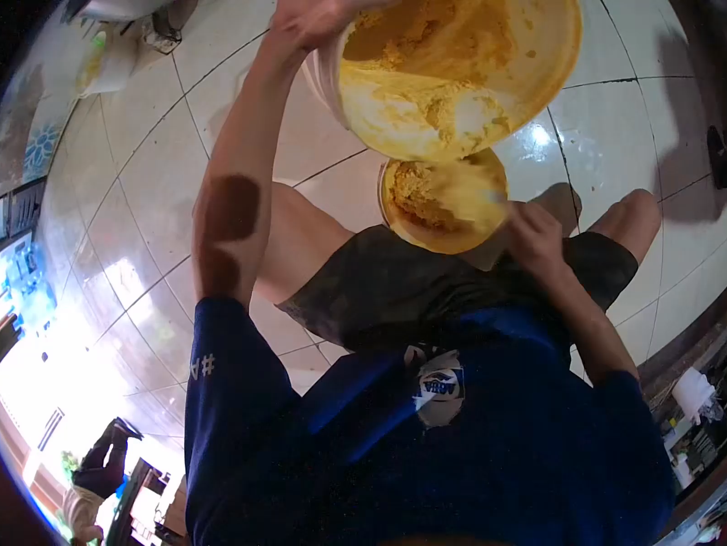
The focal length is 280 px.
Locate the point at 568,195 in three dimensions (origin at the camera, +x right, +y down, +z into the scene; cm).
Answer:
(51.0, -19.7, 54.4)

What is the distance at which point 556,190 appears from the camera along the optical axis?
54.9 cm

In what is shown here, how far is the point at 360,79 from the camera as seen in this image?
0.381 m

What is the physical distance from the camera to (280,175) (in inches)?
23.25

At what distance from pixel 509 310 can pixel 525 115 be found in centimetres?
29.0

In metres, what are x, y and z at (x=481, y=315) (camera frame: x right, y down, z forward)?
(0.164, 0.060, 0.363)

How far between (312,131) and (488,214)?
483mm

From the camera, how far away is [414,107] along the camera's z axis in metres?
0.382

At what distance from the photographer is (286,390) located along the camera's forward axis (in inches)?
9.57

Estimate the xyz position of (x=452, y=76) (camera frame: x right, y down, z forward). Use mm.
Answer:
(141, -337, 373)

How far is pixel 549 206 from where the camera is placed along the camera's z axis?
567mm

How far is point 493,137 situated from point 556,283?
0.230 meters

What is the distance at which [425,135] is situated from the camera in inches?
14.24

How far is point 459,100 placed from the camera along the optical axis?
0.367 m

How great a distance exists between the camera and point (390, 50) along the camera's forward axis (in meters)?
0.360
